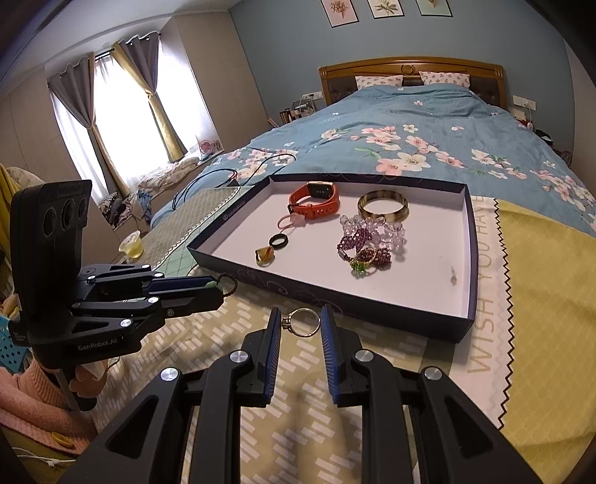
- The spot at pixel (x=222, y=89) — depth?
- From the lens, the spot at pixel (x=222, y=89) is about 1.95m away.
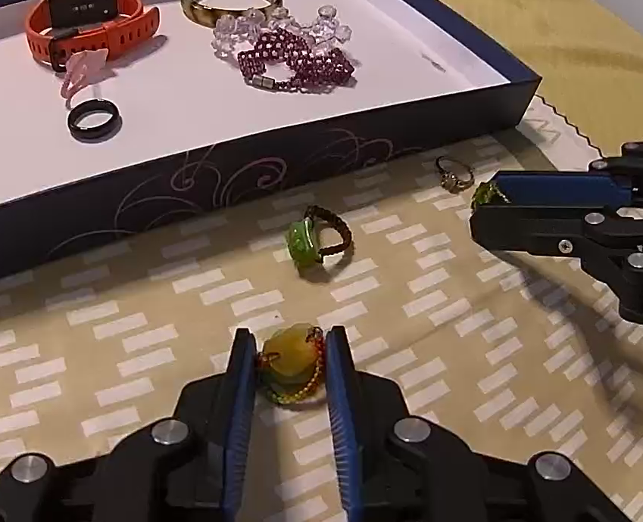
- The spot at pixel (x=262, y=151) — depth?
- From the lens, the spot at pixel (x=262, y=151) is about 0.15m away.
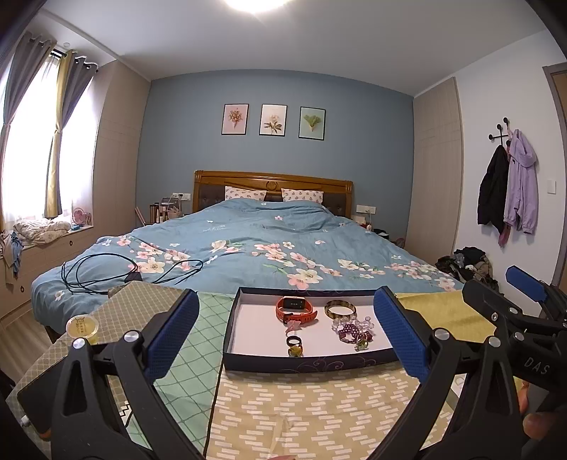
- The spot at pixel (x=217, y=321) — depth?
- From the lens, the spot at pixel (x=217, y=321) is about 0.33m away.
